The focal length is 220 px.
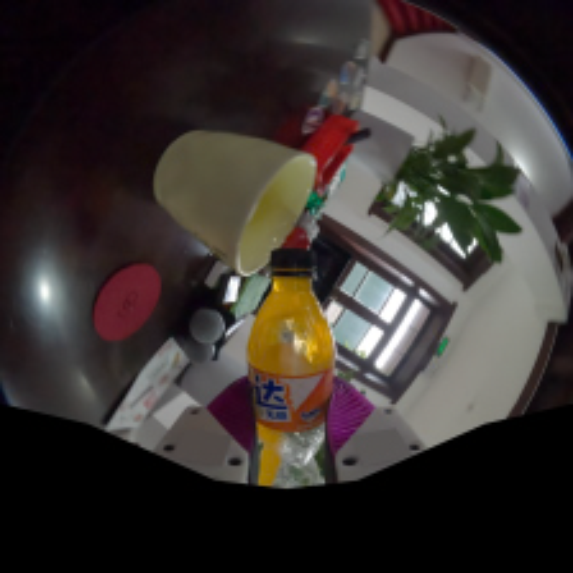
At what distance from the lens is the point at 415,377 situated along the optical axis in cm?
288.3

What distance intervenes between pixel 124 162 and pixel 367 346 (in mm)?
3804

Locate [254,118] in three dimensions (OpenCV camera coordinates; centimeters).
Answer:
(-3.4, -17.1, 18.1)

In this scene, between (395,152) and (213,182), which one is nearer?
(213,182)

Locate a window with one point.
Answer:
(384,295)

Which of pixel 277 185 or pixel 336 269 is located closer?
pixel 277 185

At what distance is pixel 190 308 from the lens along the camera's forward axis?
32.0cm

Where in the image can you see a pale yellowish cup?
(236,185)

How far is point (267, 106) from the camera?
0.587 feet

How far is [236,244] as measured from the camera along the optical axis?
0.115m

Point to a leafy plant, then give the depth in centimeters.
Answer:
(448, 193), 36.7 centimeters

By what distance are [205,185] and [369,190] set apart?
10.944 ft

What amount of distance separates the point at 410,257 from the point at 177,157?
11.496ft

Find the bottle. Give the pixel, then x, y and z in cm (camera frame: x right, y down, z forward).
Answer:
(290,379), at (0.1, 4.6, 10.1)

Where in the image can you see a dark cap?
(292, 262)

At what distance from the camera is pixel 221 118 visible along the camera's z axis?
0.145 metres

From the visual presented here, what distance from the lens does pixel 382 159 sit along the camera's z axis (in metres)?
0.419

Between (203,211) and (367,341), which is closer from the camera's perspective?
(203,211)

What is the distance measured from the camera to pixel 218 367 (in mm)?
467

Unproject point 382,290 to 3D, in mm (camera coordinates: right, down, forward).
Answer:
(1533, 82, 3408)

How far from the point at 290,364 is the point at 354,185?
3384mm

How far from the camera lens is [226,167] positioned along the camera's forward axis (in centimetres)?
10.9
